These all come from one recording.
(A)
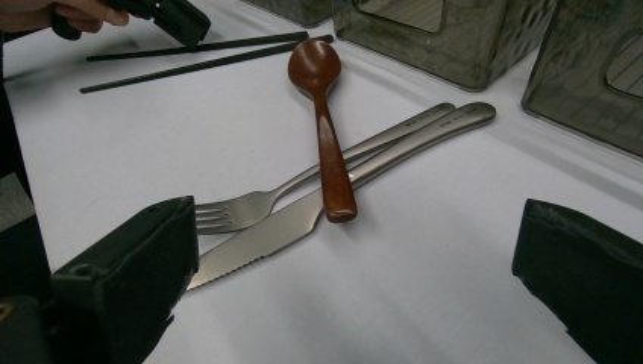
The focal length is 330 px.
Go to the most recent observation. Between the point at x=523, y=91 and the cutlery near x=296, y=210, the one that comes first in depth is the cutlery near x=296, y=210.
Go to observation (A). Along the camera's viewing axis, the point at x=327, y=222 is 174 mm out.
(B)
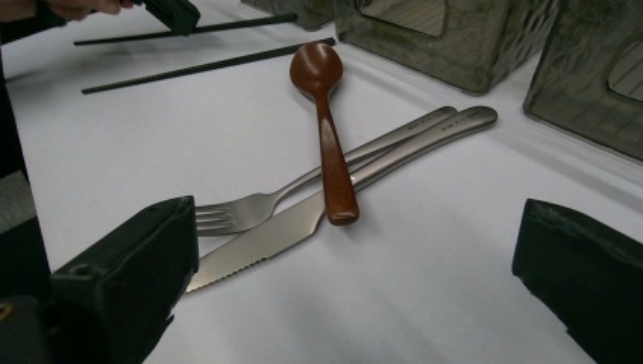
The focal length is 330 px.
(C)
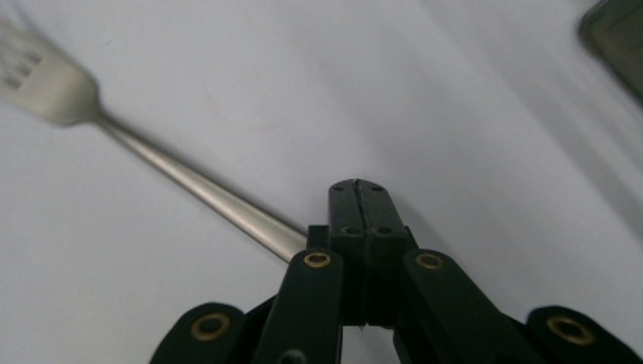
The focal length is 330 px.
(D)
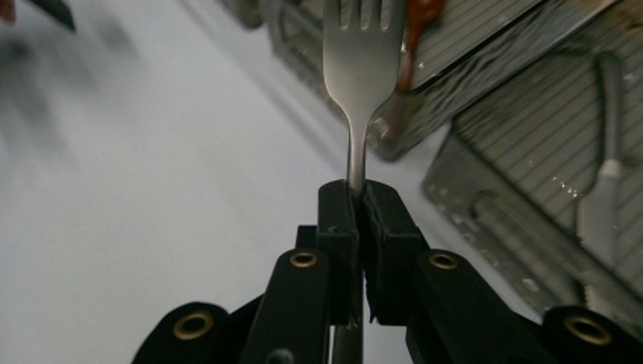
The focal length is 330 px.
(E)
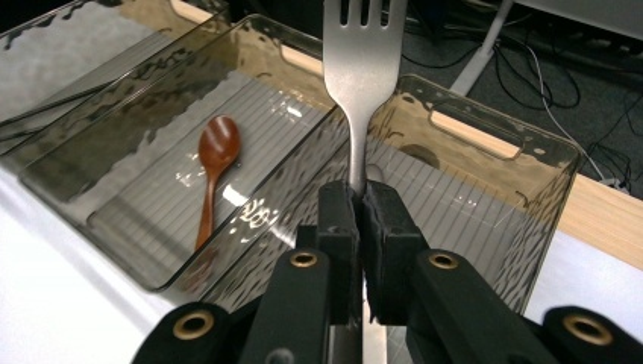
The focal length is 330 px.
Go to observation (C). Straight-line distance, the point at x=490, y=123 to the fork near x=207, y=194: 103 mm.
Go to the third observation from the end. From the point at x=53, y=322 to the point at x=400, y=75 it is 148 mm.
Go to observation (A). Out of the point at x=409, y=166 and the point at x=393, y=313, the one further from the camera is the point at x=409, y=166.
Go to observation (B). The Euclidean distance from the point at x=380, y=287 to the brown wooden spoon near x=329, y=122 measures 107 mm.
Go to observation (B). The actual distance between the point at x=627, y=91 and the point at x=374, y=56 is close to 166 mm.
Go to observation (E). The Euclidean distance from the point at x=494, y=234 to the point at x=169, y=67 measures 349 mm.
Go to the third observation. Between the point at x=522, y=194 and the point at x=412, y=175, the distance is 37 mm.
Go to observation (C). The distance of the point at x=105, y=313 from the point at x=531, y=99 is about 166 mm.
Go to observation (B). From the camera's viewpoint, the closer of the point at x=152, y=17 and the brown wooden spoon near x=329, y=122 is the brown wooden spoon near x=329, y=122.
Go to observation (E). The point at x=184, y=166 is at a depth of 333 mm.
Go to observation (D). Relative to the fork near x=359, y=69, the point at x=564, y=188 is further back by 130 mm.
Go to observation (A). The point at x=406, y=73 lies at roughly 248 mm from the camera.
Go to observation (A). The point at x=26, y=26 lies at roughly 305 mm from the camera.
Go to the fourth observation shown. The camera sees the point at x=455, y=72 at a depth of 176 mm.
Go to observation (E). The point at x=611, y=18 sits 1061 mm from the camera.
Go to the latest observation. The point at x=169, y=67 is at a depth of 330 mm.
